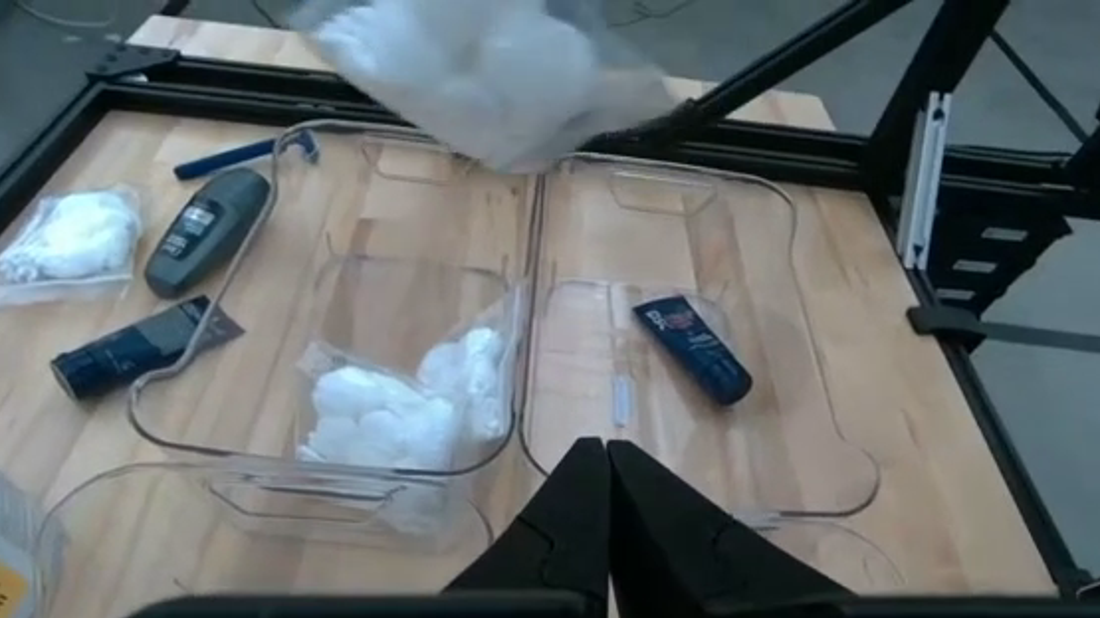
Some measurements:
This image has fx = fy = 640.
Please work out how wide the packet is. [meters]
0.090 m
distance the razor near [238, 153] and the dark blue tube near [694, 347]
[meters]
0.413 m
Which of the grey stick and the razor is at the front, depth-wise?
The grey stick
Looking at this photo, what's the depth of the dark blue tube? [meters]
0.449 m
